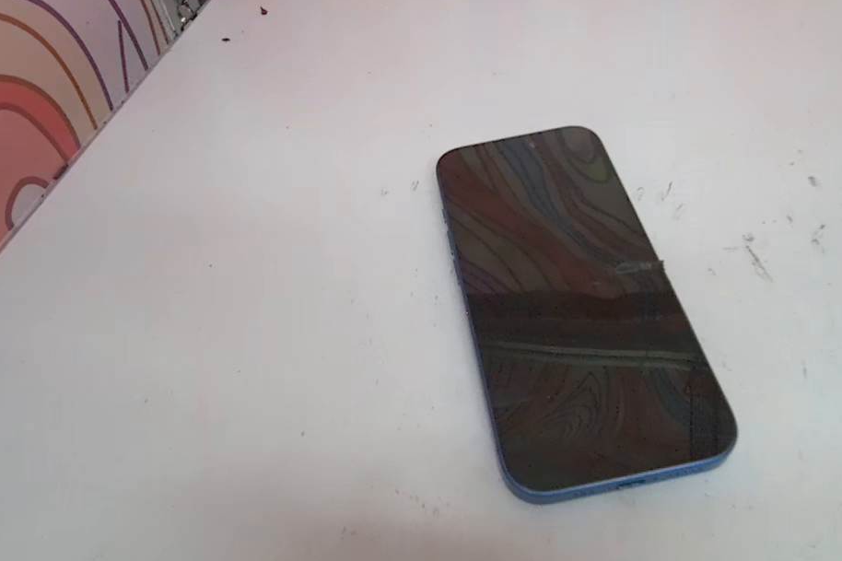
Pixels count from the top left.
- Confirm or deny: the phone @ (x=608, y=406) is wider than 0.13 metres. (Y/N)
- N.
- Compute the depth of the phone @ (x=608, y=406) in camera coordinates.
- 18.9 centimetres.
